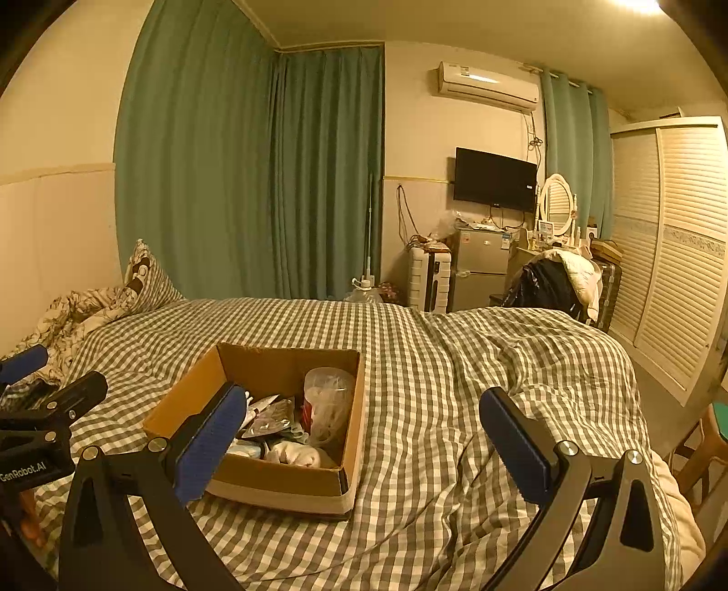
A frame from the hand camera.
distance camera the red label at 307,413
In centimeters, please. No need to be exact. That's 32 centimeters.
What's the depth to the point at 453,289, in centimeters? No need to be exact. Roughly 194 centimeters from the viewpoint.
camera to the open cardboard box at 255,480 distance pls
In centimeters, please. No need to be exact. Roughly 20 centimeters from the viewpoint.
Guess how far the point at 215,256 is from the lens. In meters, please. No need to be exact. Approximately 1.45 meters.
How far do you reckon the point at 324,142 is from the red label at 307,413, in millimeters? About 2302 millimeters, straight-line.
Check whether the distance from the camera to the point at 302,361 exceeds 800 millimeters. no
